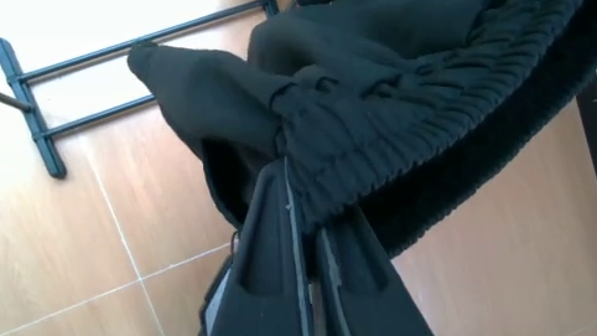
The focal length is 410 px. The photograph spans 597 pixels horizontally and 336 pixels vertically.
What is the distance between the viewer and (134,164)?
1.143m

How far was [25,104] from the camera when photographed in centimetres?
101.6

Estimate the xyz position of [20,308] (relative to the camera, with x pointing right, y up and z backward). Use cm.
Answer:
(-75.9, -38.1, -102.5)

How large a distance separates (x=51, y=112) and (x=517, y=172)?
151.8 centimetres

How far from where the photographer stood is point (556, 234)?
1508 millimetres

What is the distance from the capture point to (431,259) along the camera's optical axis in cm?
139.3

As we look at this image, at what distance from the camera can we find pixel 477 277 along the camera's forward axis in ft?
4.684

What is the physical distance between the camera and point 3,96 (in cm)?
91.5

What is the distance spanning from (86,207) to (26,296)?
287mm

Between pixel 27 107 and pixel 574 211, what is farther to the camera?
pixel 574 211

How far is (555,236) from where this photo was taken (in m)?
1.507

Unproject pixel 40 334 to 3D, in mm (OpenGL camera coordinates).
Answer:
(-706, -453, -1027)

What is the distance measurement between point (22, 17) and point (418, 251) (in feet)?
4.532

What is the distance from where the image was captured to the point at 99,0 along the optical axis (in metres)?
1.134

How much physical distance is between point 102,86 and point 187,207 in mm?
424

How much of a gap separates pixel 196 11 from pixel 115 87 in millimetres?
326

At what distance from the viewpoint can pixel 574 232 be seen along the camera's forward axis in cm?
152.8

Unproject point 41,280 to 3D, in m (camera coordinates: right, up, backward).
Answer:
(-0.710, -0.310, -1.047)

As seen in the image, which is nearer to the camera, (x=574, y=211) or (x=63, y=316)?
(x=63, y=316)

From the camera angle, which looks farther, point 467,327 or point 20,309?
point 467,327

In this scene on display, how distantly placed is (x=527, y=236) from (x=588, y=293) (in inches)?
13.64
